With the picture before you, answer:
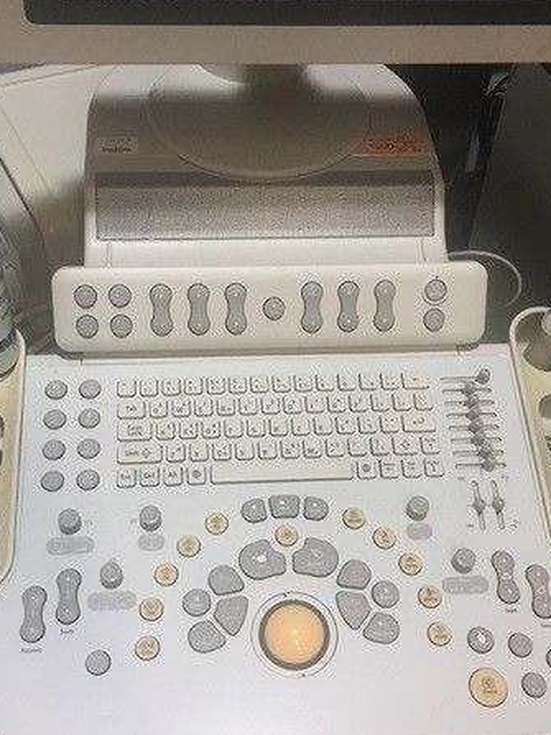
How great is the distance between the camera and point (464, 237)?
48.7 inches

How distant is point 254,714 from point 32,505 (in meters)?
0.21

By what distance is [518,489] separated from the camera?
2.17ft

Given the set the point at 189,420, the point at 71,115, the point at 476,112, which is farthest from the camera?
the point at 476,112

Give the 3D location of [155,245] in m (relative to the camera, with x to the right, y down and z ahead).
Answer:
(-0.09, -0.09, 0.72)

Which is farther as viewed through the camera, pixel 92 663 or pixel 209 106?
pixel 209 106

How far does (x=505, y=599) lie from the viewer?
61 cm

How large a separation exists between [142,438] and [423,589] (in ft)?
0.74

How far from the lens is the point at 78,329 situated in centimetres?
69

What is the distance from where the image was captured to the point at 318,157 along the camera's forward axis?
731 millimetres

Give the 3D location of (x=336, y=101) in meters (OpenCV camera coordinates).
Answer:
(0.05, -0.22, 0.76)

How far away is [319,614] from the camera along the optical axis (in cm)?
60

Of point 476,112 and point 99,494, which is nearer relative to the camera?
point 99,494

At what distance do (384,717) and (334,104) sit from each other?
0.48m

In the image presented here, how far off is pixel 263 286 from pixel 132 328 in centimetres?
10

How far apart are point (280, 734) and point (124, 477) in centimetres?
21

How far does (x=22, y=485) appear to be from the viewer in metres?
0.64

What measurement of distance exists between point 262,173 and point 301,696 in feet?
1.27

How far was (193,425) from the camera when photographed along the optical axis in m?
0.68

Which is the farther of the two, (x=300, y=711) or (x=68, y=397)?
(x=68, y=397)

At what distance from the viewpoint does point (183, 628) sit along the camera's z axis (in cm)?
59

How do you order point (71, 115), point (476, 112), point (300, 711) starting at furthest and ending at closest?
point (476, 112) → point (71, 115) → point (300, 711)

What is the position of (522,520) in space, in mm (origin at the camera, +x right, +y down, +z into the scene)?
(174, 108, 645)
